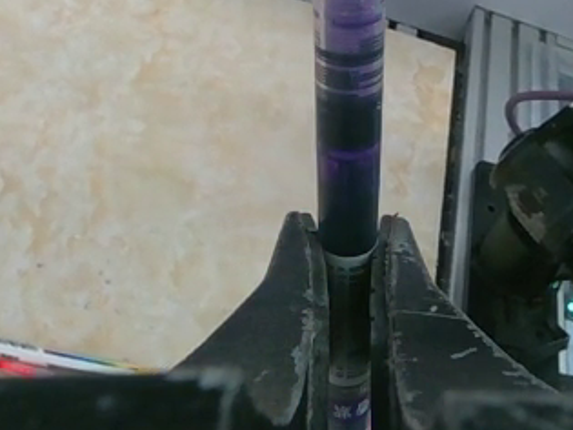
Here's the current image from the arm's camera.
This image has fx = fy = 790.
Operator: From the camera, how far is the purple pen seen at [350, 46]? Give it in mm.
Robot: 103 millimetres
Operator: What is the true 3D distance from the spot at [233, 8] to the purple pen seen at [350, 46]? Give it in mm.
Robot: 616 millimetres
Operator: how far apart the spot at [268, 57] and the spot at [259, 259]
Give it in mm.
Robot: 203 millimetres
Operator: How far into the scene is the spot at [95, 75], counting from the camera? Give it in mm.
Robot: 613 millimetres
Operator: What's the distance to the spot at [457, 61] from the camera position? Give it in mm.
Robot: 753 millimetres
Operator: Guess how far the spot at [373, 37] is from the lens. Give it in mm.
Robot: 104 millimetres
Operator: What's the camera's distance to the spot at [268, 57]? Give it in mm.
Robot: 669 millimetres
